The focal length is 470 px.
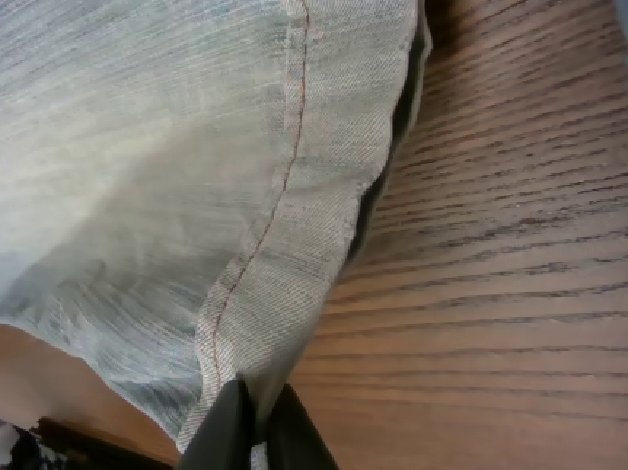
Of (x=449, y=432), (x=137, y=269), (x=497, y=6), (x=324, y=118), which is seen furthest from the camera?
(x=137, y=269)

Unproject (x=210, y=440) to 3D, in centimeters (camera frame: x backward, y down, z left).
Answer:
(-6.7, 3.0, 1.5)

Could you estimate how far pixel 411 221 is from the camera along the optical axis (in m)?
0.142

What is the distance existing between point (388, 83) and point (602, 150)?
0.048 m

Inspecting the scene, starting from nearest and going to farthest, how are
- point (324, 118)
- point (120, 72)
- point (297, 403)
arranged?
point (297, 403)
point (324, 118)
point (120, 72)

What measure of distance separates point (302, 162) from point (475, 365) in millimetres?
90

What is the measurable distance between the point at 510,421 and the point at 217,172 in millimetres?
131

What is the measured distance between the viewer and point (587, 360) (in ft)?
0.467

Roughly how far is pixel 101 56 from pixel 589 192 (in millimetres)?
151

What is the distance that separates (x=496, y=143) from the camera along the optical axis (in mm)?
119

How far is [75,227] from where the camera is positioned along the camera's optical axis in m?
0.223

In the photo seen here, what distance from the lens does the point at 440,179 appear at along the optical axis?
13.0cm

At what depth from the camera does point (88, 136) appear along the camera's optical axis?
0.181 meters

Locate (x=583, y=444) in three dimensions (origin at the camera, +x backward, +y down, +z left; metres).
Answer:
(-0.162, 0.067, -0.085)

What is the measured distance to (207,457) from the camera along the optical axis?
0.061 metres

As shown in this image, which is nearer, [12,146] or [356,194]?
[356,194]

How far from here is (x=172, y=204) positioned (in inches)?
6.96

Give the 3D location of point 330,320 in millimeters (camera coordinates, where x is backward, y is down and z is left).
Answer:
(-185, 33, -6)

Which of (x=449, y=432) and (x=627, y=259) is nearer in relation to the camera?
(x=627, y=259)

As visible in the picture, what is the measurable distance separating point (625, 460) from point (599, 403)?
0.080 ft

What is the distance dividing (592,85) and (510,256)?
0.158 ft

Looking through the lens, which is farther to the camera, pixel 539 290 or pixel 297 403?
pixel 539 290

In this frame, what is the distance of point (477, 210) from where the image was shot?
0.429 ft
